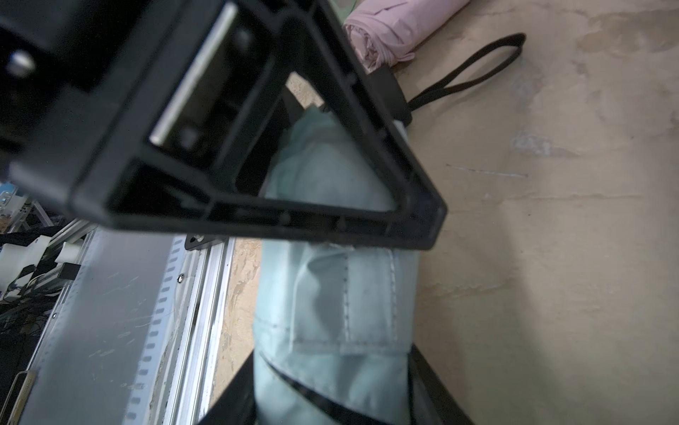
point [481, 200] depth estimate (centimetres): 13.1
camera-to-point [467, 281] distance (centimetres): 12.1
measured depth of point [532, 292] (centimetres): 10.6
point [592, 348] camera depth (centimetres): 9.1
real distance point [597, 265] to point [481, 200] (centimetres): 5.1
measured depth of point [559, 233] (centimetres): 10.8
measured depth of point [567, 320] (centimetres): 9.7
